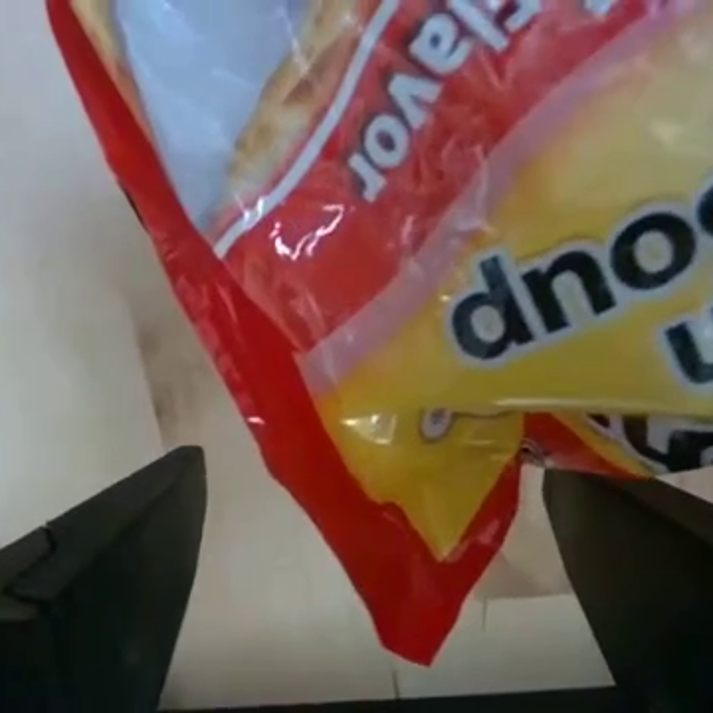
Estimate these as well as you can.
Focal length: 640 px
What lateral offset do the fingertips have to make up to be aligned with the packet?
0.009 m right.
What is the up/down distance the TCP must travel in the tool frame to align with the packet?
Jog 0.048 m up.
